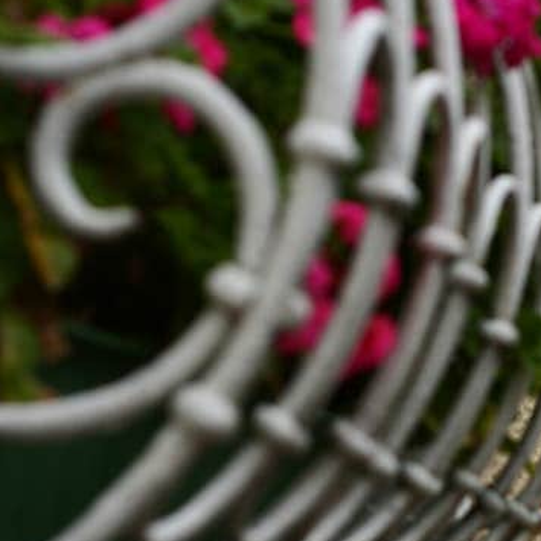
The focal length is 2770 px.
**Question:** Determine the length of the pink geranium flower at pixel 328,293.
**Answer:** Approximately 0.14m

